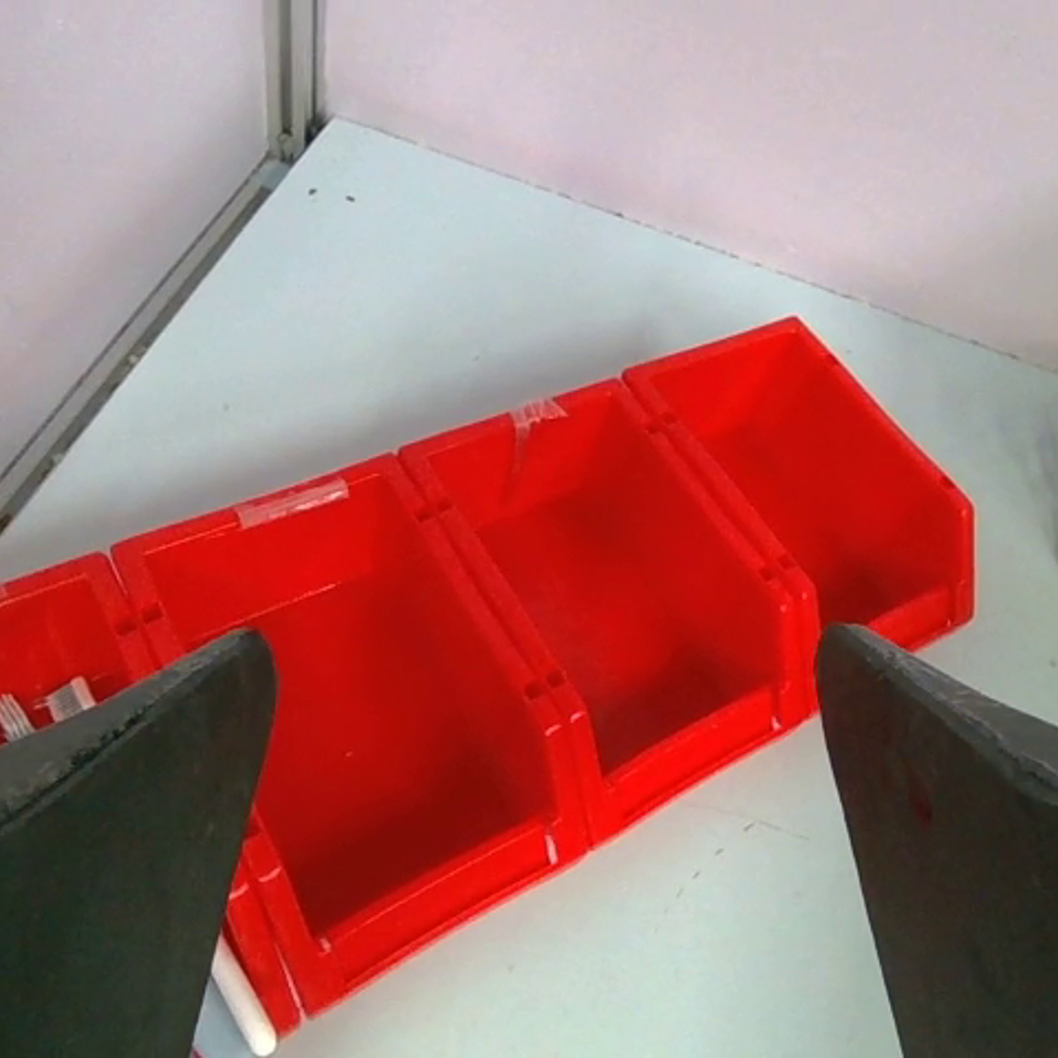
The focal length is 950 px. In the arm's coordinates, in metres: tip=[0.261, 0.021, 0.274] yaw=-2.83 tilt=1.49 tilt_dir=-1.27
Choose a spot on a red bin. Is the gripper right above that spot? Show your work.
Red bin: at (649, 759)
Going straight down, the gripper lands at: (417, 980)
Offset right in the image: about 0.085 m
Offset up in the image: about 0.078 m
Image right, in the arm's axes = (cos(yaw), sin(yaw)) = (cos(-2.83), sin(-2.83)) = (-0.952, -0.307)
Image up, in the arm's axes = (-sin(yaw), cos(yaw)) = (0.307, -0.952)
Move = offset right * image right + offset up * image up = 0.085 * (-0.952, -0.307) + 0.078 * (0.307, -0.952) = (-0.057, -0.100) m
Goal = tip + move = (0.261, 0.021) + (-0.057, -0.100) = (0.204, -0.079) m
Distance to move = sqrt((-0.057)^2 + (-0.100)^2) = 0.115 m
Lined up (within 0.02 m)? 0.115 >= 0.02, so no
